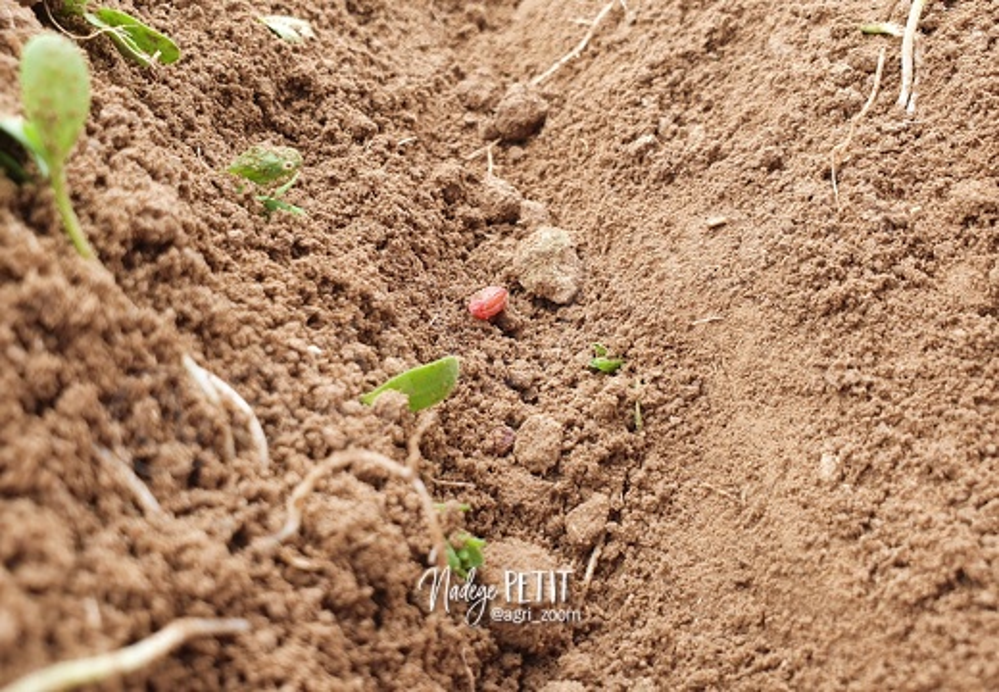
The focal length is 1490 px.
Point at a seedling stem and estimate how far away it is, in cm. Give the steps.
Position in the image: (70, 214)
Endpoints: (52, 170), (87, 258)
Size in pixels = sqrt((87 - 52)^2 + (258 - 170)^2) = 95 px
True size: about 2.7 cm
Depth = focal length * true size / size in pixels = 1490 * 2.7 / 95 = 42.3 cm
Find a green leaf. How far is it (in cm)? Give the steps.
Position in the image: (52, 97)
Endpoints: (52, 33), (54, 168)
Size in pixels = sqrt((54 - 52)^2 + (168 - 33)^2) = 135 px
True size: about 3.7 cm
Depth = focal length * true size / size in pixels = 1490 * 3.7 / 135 = 40.8 cm
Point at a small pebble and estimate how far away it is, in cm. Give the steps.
Position in the image: (548, 266)
Endpoints: (533, 233), (567, 302)
Size in pixels = sqrt((567 - 533)^2 + (302 - 233)^2) = 77 px
True size: about 2.8 cm
Depth = focal length * true size / size in pixels = 1490 * 2.8 / 77 = 54.2 cm
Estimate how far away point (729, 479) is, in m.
0.49
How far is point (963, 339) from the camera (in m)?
0.47
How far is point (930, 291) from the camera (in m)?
0.48
